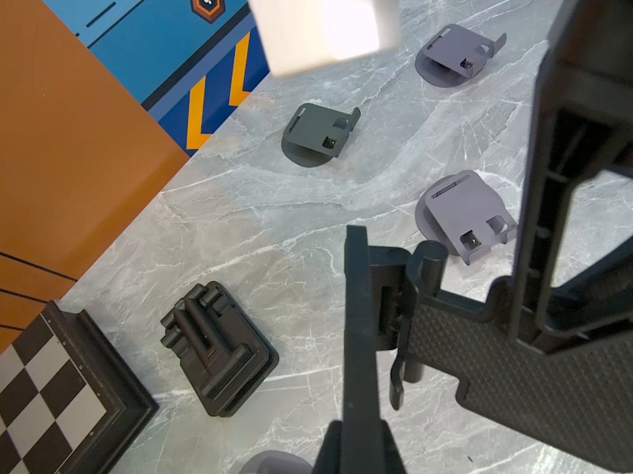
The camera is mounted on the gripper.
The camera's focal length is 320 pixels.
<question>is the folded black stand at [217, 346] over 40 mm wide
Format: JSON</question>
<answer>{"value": true}</answer>
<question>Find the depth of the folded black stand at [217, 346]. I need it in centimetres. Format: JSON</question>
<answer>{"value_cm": 28}</answer>
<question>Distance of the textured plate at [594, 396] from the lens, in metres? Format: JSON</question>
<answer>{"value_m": 0.10}</answer>
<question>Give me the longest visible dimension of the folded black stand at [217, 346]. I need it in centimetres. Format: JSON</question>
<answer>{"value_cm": 11}</answer>
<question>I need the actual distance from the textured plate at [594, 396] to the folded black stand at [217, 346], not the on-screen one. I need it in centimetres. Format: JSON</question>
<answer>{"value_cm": 27}</answer>
